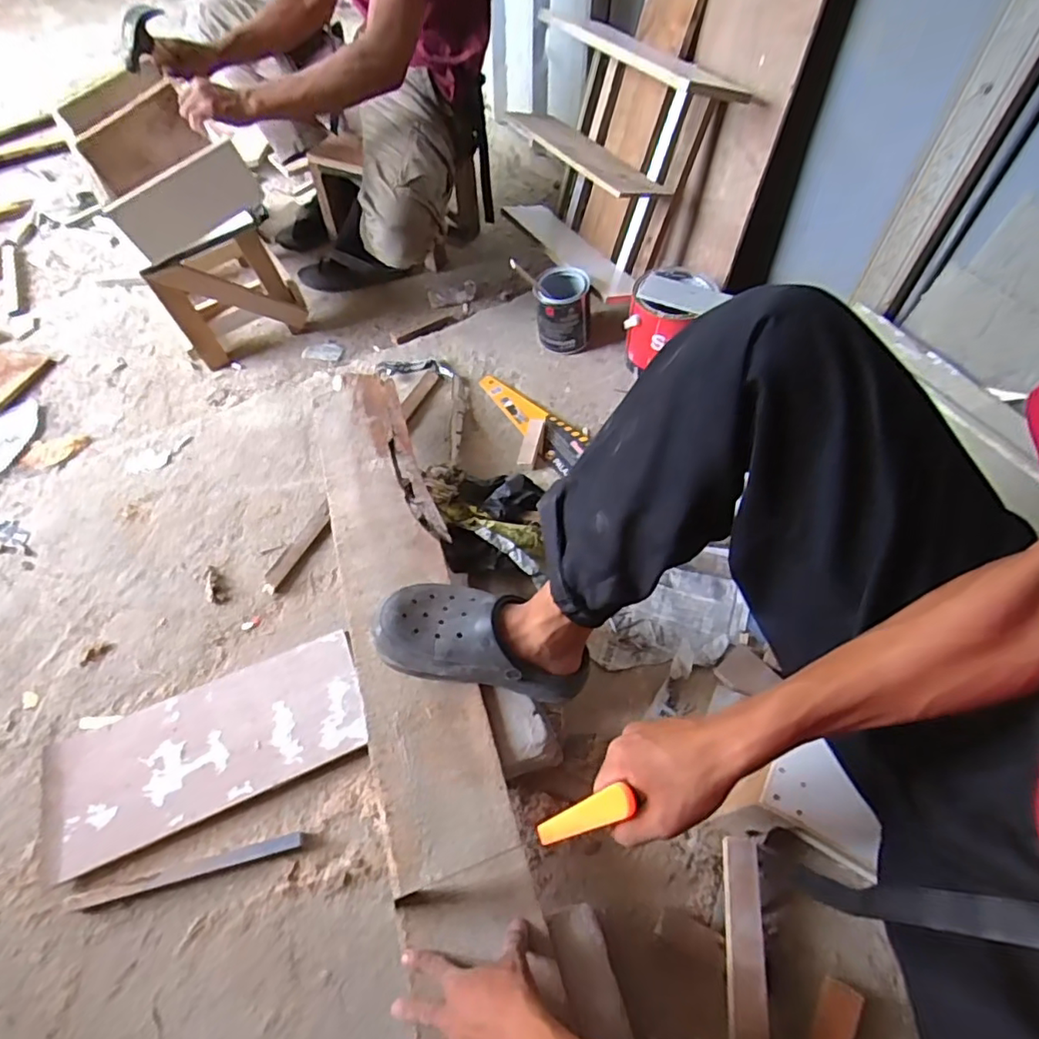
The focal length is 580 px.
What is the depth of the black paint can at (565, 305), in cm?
118.1
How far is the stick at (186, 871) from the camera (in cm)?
68.6
